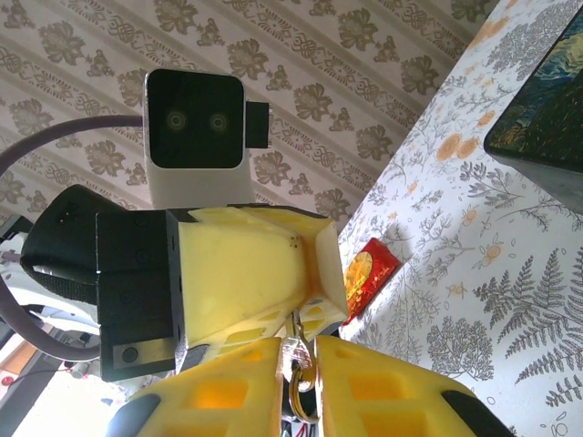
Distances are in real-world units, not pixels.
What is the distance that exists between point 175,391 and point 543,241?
28.3cm

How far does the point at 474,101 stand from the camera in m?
0.450

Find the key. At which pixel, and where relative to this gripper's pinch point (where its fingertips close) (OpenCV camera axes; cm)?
[295,323], offset (-0.1, -0.9, -0.4)

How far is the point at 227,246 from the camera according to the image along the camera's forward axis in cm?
9.1

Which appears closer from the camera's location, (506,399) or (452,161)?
(506,399)

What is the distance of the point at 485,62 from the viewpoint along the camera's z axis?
0.476m

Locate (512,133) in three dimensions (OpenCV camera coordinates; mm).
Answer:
(133, -52, 214)

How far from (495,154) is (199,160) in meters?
0.182

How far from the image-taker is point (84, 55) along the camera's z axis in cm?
59.3

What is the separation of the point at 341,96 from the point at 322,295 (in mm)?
609

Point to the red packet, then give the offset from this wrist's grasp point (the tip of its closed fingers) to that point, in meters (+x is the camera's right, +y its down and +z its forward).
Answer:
[366,273], offset (0.088, 0.033, 0.345)

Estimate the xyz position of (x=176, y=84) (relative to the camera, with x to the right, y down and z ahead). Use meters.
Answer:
(-0.050, -0.057, 0.149)

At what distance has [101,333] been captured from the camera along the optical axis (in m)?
0.137

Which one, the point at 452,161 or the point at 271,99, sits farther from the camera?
the point at 271,99

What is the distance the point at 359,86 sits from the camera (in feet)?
2.088

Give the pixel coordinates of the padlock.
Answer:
(302, 375)

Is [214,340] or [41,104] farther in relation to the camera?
[41,104]

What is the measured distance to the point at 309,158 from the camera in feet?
2.200

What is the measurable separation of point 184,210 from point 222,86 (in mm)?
63

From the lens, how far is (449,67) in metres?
0.635
